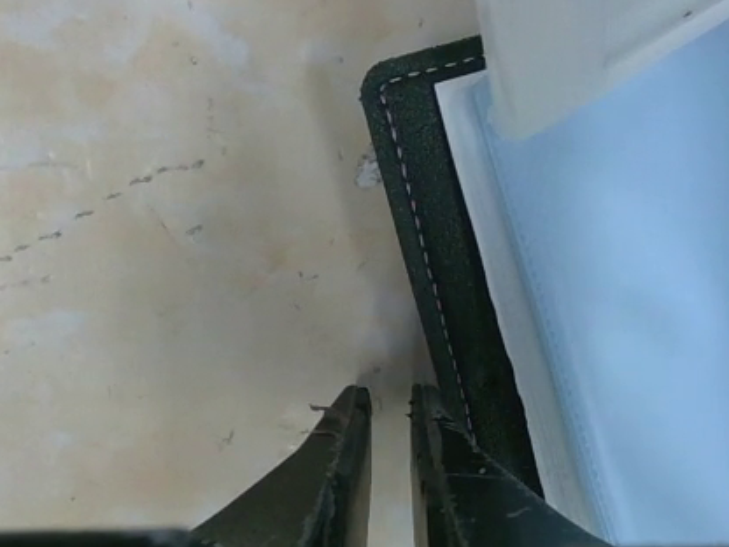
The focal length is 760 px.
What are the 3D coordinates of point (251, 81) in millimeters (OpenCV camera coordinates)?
(-20, -34, 138)

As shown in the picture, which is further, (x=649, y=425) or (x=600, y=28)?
(x=649, y=425)

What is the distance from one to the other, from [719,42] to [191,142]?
0.094m

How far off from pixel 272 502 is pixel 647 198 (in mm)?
80

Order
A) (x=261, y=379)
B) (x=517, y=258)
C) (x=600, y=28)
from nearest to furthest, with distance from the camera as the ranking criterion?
1. (x=600, y=28)
2. (x=517, y=258)
3. (x=261, y=379)

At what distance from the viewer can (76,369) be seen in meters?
0.146

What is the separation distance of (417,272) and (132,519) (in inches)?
3.06

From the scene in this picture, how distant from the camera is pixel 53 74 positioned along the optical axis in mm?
135

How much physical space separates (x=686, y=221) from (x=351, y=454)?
0.069 meters

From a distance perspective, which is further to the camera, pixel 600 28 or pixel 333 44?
pixel 333 44

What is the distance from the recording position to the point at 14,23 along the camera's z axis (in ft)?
0.436

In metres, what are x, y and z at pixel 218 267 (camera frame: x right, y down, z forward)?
(-0.028, -0.001, 0.145)

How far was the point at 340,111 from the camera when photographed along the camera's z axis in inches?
5.55

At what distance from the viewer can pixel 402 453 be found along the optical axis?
0.512 ft

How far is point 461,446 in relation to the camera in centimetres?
10.7

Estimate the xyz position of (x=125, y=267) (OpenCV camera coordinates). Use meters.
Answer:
(-0.045, -0.001, 0.143)

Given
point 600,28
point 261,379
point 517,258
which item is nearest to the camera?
point 600,28

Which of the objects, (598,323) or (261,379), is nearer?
(598,323)

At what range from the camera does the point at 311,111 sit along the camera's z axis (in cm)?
14.0

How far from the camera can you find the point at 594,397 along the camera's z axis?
129mm

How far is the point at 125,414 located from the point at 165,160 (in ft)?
0.165

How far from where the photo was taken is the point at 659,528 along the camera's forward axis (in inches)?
5.33

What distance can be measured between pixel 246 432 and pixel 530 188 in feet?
0.243
